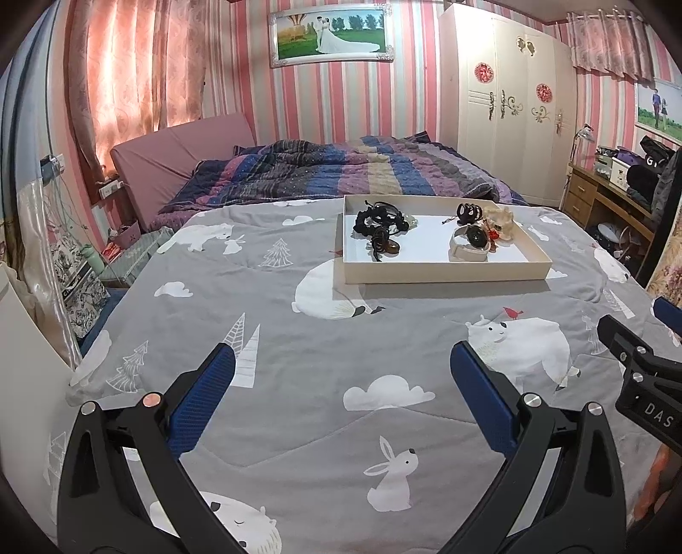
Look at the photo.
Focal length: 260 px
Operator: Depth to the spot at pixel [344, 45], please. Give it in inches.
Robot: About 80.6 inches
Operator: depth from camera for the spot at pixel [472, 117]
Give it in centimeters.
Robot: About 194.9 centimeters
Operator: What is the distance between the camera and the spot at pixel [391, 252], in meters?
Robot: About 0.393 meters
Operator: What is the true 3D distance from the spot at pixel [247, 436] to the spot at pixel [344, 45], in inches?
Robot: About 124.7 inches
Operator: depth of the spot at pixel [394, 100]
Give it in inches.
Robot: About 95.4 inches
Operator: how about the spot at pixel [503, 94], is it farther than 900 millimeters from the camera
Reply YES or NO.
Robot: YES
